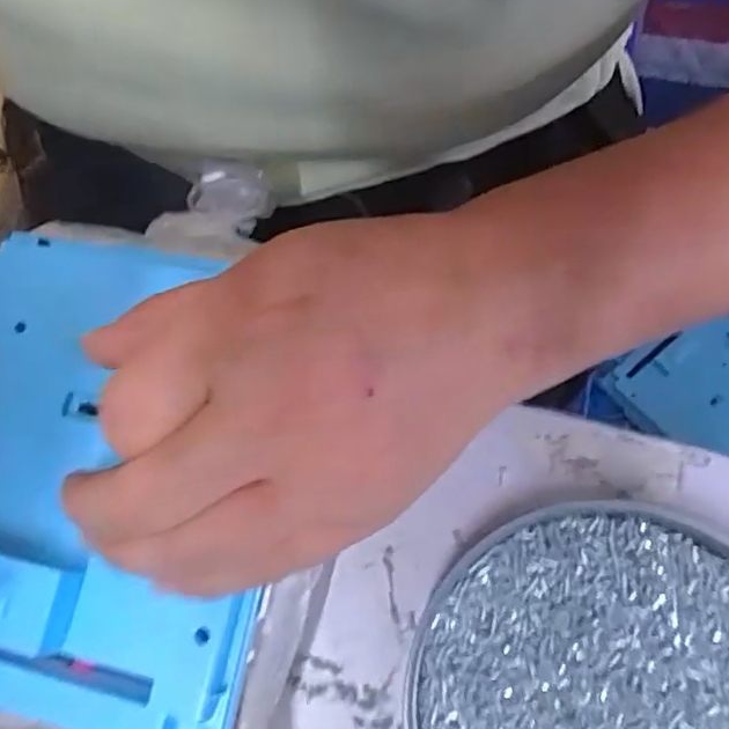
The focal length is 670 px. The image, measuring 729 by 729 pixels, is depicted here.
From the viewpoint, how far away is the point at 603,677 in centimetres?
23.7

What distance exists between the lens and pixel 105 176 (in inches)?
26.43

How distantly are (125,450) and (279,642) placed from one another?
0.322 ft

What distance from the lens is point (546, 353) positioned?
186 millimetres

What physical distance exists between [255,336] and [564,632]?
0.165 m

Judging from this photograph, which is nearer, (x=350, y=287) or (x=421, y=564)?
(x=350, y=287)

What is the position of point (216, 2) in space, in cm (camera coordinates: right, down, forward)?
(-4.3, -10.4, 19.0)

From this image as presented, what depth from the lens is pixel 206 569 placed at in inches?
6.64

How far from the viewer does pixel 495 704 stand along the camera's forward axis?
0.232 metres

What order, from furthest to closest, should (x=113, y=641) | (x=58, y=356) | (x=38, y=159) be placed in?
(x=38, y=159), (x=58, y=356), (x=113, y=641)

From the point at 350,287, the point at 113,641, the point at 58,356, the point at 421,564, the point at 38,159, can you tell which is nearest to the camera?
the point at 350,287

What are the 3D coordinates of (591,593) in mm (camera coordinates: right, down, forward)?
(77, 80, 244)

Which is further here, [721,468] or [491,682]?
[721,468]

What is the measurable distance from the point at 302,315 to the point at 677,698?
0.185 meters

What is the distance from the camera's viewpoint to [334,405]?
0.153 meters

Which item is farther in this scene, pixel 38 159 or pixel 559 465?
pixel 38 159

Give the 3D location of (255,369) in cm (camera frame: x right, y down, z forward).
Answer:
(-2.6, 0.1, 15.0)

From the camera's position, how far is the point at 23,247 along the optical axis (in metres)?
0.245

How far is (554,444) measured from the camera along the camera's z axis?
0.271 m

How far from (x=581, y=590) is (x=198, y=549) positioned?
146mm

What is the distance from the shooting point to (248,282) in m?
0.154

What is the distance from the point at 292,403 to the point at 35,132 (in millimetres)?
630

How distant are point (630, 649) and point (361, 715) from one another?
0.095 meters
